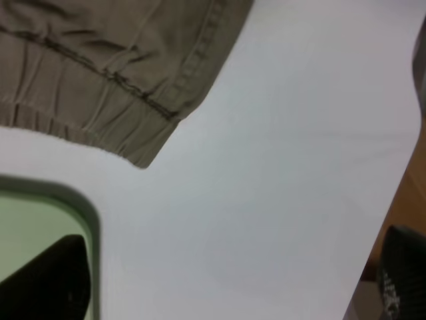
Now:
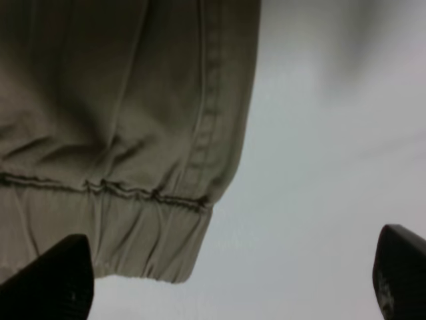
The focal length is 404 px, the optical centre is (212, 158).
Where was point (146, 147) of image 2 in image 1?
[151, 60]
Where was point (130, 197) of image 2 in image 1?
[129, 90]
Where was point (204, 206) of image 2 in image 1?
[173, 117]
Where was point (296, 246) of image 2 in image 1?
[224, 176]
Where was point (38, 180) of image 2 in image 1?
[77, 55]
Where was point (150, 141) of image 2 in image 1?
[155, 57]
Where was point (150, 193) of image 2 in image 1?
[142, 93]
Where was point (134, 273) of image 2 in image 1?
[111, 146]
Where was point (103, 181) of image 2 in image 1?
[116, 73]
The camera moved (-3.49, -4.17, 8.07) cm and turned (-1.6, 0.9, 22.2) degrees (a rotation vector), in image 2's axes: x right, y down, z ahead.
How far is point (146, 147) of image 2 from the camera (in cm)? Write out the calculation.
Match in image 1: (151, 60)
Lens distortion: small
Corrected for the turn = (151, 60) rotated by (1.6, -0.9, -22.2) degrees = (109, 80)
Disparity in y = 80 - 147 = -67 px
Pixels from centre = 80 - 158 = -78 px
Depth = (focal length · move down - pixels from centre · move ahead) / disparity = (404 · (-4.17) - (-78) · 8.07) / (-67) = (-1684.68 - (-629.46)) / (-67) = -1055.22 / (-67) = 15.7 cm
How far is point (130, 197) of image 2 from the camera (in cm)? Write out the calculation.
Match in image 1: (129, 90)
Lens distortion: small
Corrected for the turn = (129, 90) rotated by (1.6, -0.9, -22.2) degrees = (100, 116)
Disparity in y = 116 - 197 = -81 px
Pixels from centre = 116 - 158 = -42 px
Depth = (focal length · move down - pixels from centre · move ahead) / disparity = (404 · (-4.17) - (-42) · 8.07) / (-81) = (-1684.68 - (-338.94)) / (-81) = -1345.74 / (-81) = 16.6 cm
